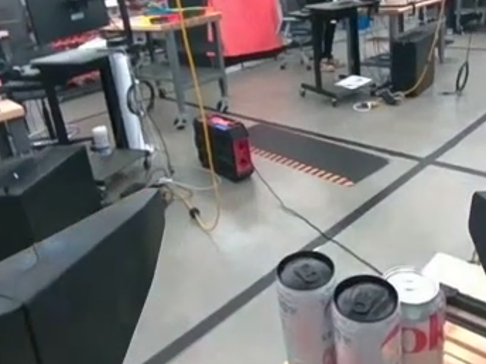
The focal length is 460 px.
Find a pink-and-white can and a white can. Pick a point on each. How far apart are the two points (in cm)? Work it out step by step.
Pink-and-white can: pixel (421, 299), depth: about 41.1 cm
White can: pixel (365, 296), depth: about 37.8 cm
Difference across the image: about 5.9 cm
Depth difference = 41.1 - 37.8 = 3.3 cm
Total distance = sqrt(difference across the image^2 + depth difference^2) = sqrt(5.9^2 + 3.3^2) = 6.8 cm
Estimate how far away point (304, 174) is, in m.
3.233
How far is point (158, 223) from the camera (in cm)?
10.6
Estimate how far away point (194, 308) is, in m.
2.077
